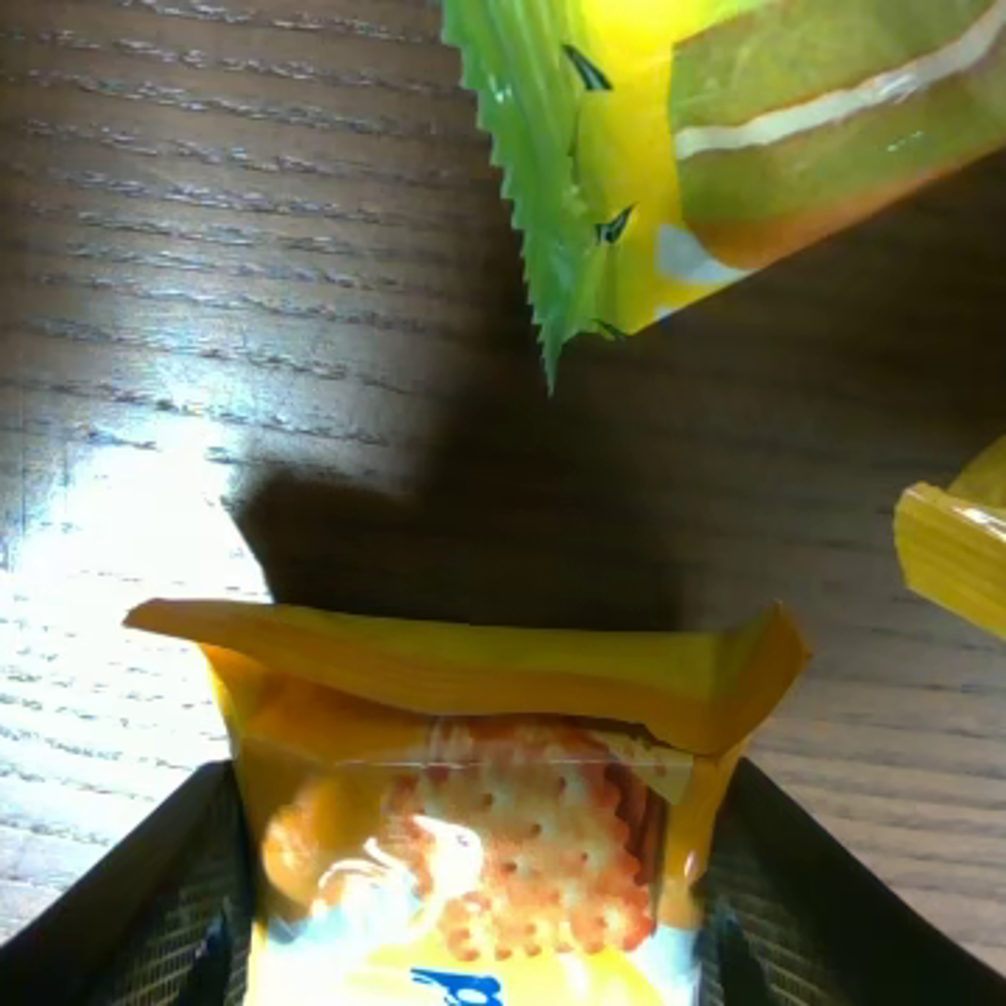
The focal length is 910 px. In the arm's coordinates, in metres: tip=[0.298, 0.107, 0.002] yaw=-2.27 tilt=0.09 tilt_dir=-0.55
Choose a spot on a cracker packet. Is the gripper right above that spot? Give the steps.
Cracker packet: pixel (713, 127)
Spot straight below the gripper: (459, 831)
Offset right in the image ~ 0.016 m
Offset up in the image ~ 0.067 m
Image right, in the arm's axes = (cos(yaw), sin(yaw)) = (cos(-2.27), sin(-2.27)) = (-0.644, -0.765)
Image up, in the arm's axes = (-sin(yaw), cos(yaw)) = (0.765, -0.644)
Move = offset right * image right + offset up * image up = 0.016 * (-0.644, -0.765) + 0.067 * (0.765, -0.644) = (0.041, -0.055) m
Goal = tip + move = (0.298, 0.107) + (0.041, -0.055) = (0.339, 0.052) m
Length of the move = sqrt(0.041**2 + (-0.055)**2) = 0.069 m
Lined up (within 0.02 m)? 0.069 >= 0.02, so no
